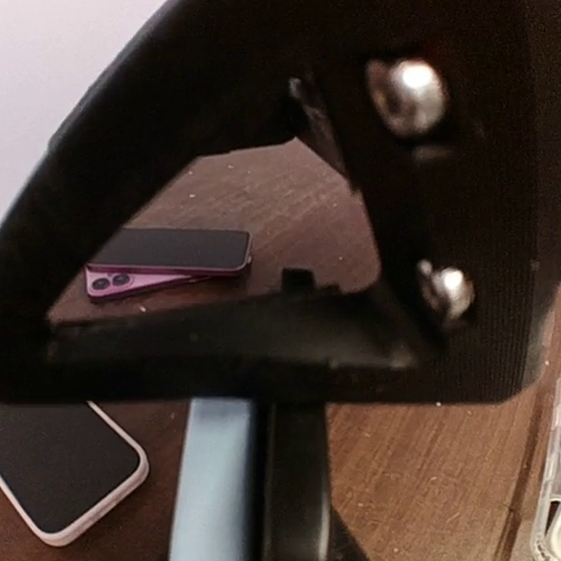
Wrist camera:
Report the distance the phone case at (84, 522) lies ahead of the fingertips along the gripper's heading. 6.0 cm
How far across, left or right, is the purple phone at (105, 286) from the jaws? 13.1 cm left
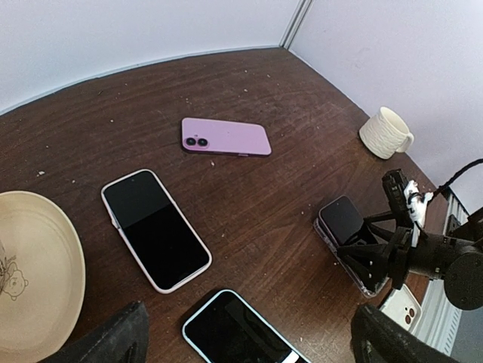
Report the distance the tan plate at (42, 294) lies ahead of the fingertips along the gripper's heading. 6.5 cm
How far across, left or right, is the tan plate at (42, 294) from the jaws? 22.0 cm left
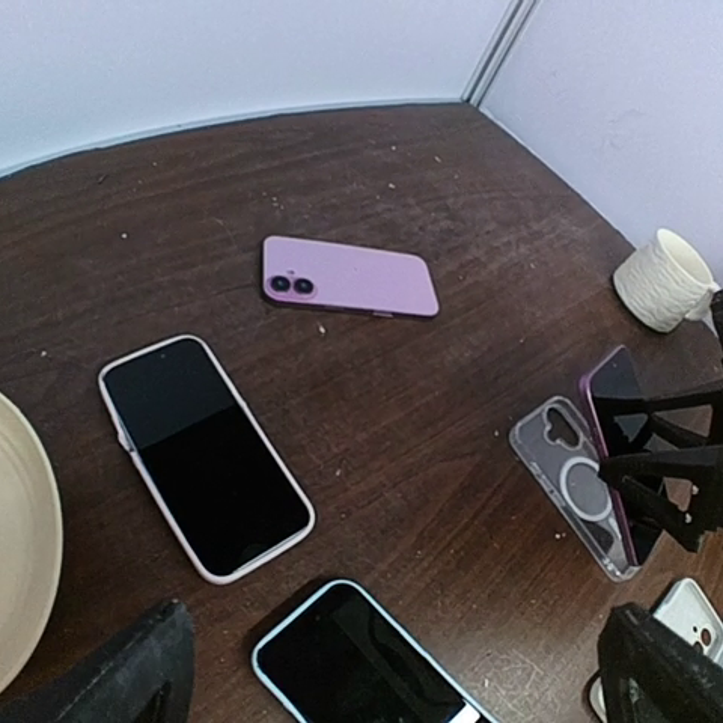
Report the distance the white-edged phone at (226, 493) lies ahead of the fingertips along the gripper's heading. 15.4 cm
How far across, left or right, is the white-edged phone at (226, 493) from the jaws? 9.6 cm left
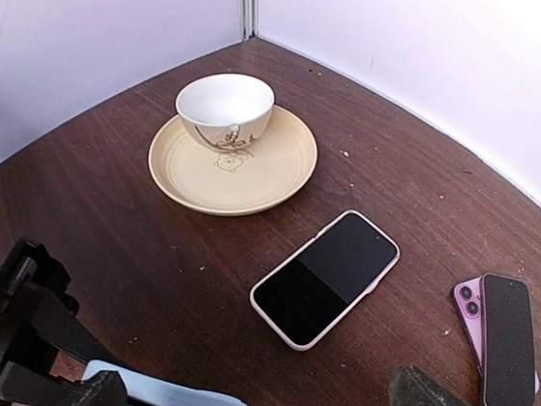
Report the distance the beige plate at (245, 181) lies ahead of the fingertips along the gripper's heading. 30.0 cm
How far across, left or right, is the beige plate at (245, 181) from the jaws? 1.0 cm left
